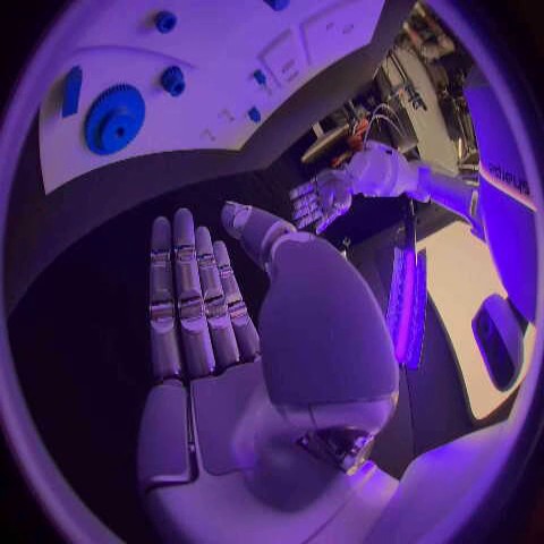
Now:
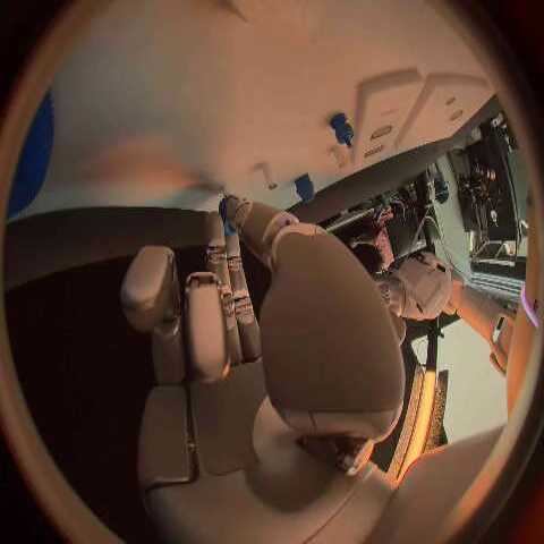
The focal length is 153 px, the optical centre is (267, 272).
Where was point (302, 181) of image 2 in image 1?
[252, 111]
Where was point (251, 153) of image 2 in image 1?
[216, 106]
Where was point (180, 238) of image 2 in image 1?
[182, 175]
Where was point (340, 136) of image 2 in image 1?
[258, 81]
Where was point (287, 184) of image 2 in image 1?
[242, 116]
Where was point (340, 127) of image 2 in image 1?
[257, 76]
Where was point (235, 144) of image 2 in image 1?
[208, 105]
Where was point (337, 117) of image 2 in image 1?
[254, 72]
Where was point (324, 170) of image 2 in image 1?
[265, 99]
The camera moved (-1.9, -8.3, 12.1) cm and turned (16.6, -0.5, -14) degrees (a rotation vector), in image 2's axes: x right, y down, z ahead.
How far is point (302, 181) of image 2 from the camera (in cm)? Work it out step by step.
In image 1: (252, 111)
Lens distortion: too large to triangulate
Estimated depth ≈ 16.7 cm
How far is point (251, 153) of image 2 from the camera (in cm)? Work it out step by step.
In image 1: (216, 106)
Lens distortion: too large to triangulate
Estimated depth ≈ 10.2 cm
